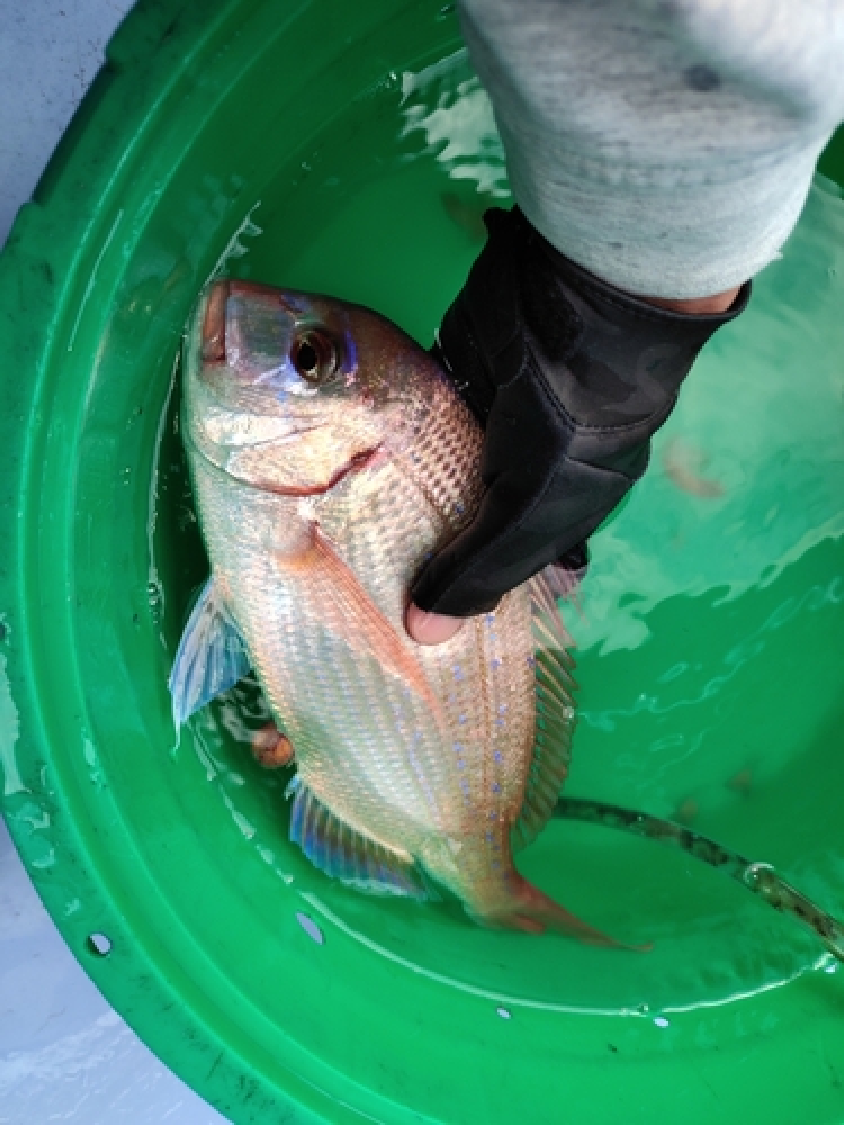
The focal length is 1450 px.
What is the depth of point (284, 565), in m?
0.640
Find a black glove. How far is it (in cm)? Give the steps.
Location: (552, 408)
Edges: (494, 606), (588, 273)
Size in pixels = √((588 - 494)² + (606 - 273)²) = 346 px
Actual size ≈ 13.0 cm
Depth = focal length · actual size / size in pixels = 1450 · 13.0 / 346 = 54.5 cm
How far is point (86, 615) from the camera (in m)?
0.622
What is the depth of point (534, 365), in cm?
53.0
